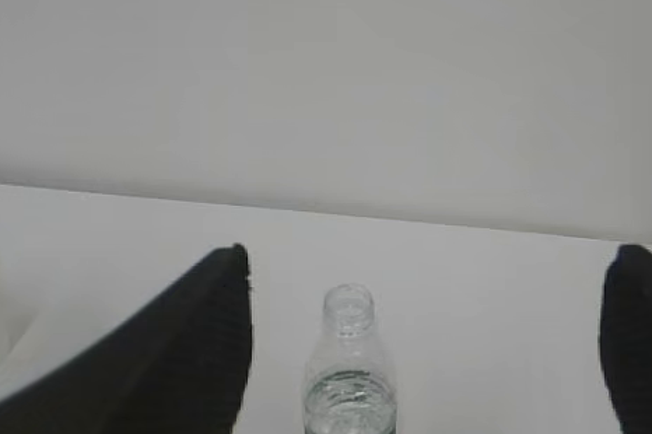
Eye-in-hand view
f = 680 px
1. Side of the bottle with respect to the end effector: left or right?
left
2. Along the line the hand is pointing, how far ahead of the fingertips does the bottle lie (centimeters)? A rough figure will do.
18 cm
